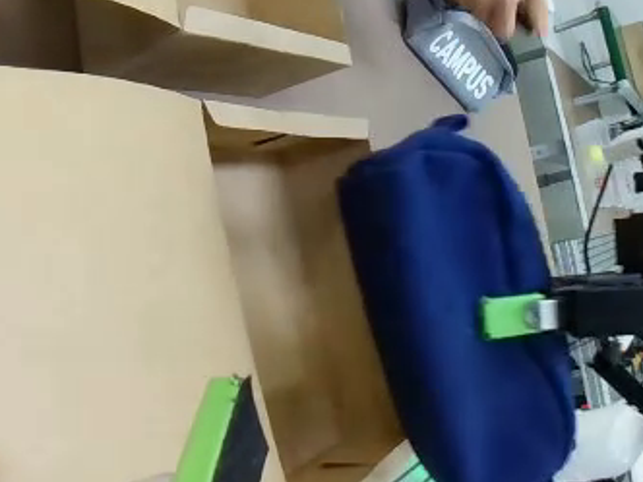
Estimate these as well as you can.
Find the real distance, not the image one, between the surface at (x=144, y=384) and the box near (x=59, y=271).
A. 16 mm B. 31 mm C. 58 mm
C
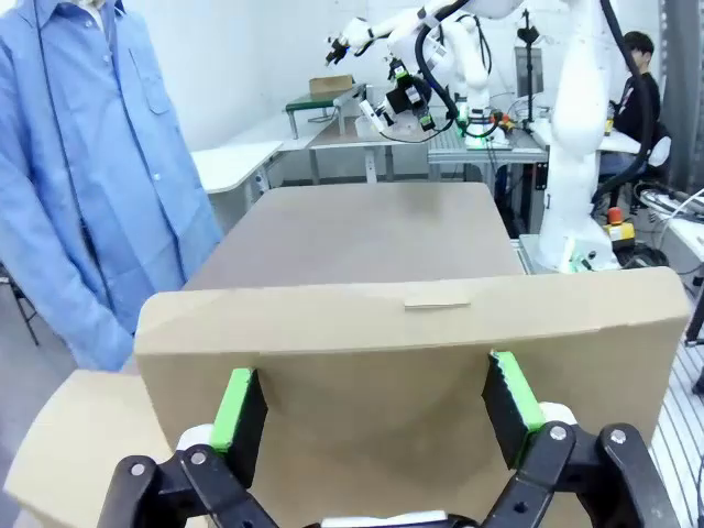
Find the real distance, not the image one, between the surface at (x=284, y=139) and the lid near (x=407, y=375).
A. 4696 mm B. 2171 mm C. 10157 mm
B
